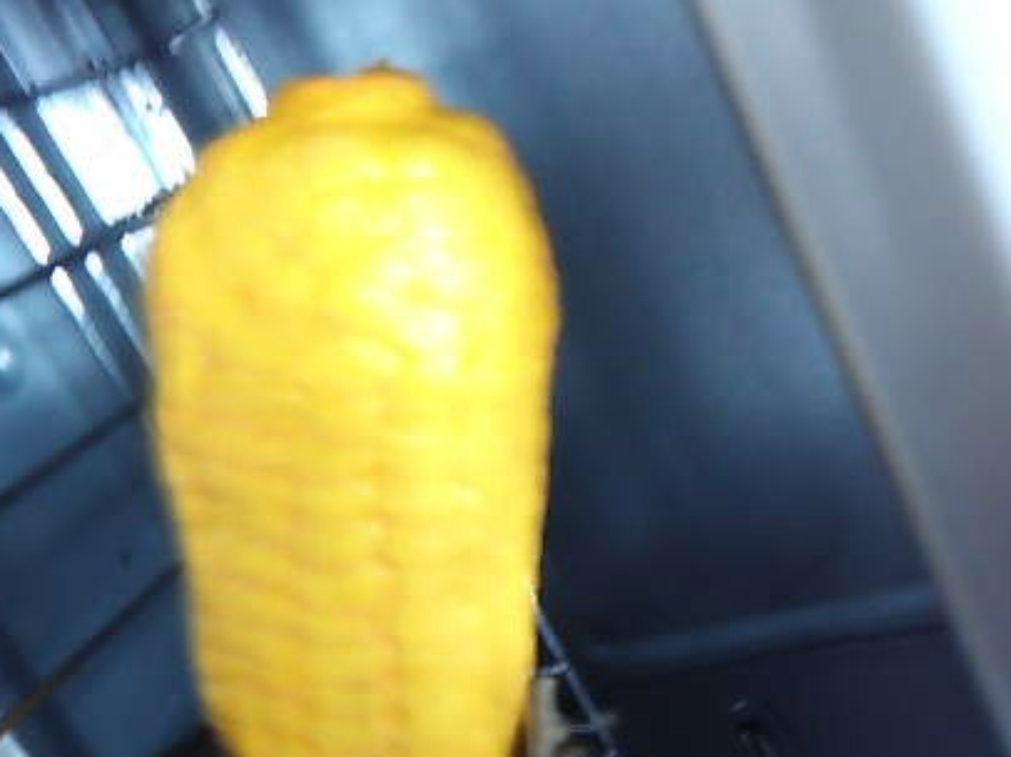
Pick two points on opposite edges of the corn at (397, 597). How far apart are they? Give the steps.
Real span: about 3.4 cm
Edge pixels: (188, 597), (536, 597)
Span in pixels = 536 - 188 = 348 px
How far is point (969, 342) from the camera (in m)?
0.093
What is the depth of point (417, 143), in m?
0.093
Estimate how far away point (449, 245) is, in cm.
9.2
